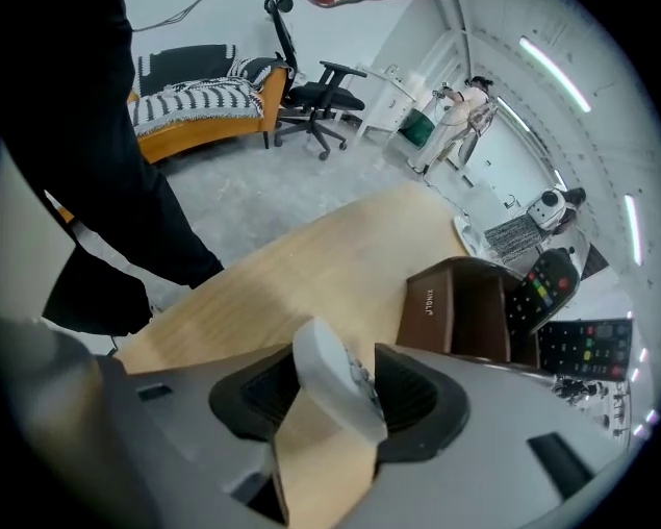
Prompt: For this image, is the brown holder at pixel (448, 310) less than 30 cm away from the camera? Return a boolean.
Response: True

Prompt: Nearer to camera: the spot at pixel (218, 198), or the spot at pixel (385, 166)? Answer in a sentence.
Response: Measured from the camera, the closer of the spot at pixel (218, 198) and the spot at pixel (385, 166) is the spot at pixel (218, 198).

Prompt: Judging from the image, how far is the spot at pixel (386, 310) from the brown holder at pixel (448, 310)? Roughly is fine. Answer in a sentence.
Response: Taking depth into account, the spot at pixel (386, 310) and the brown holder at pixel (448, 310) are 6 cm apart.

